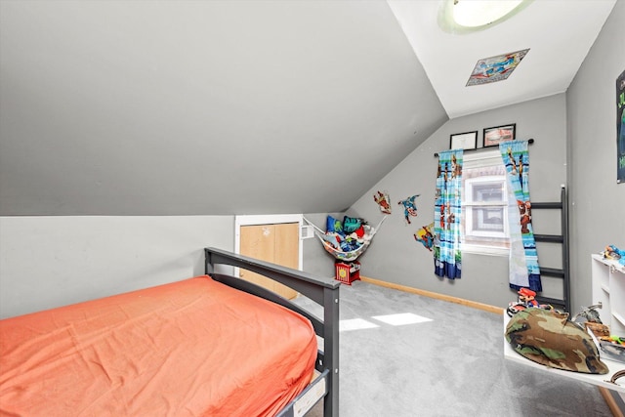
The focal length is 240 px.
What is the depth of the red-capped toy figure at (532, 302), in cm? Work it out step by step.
Edge pixels: (507, 314), (553, 307)
Physical size ~ 31.6 cm
Apparent size = sqrt((553 - 507)**2 + (314 - 307)**2) = 47 px
Distance = focal length * physical size / apparent size = 240 * 31.6 / 47 = 161.4 cm
